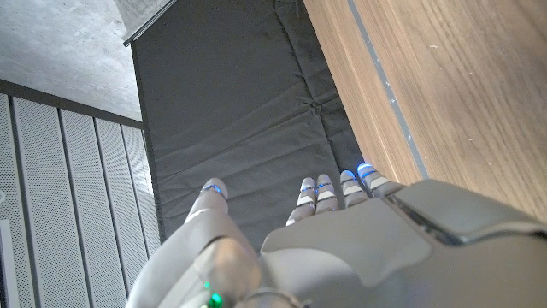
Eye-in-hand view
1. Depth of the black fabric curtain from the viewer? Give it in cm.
about 75.2 cm
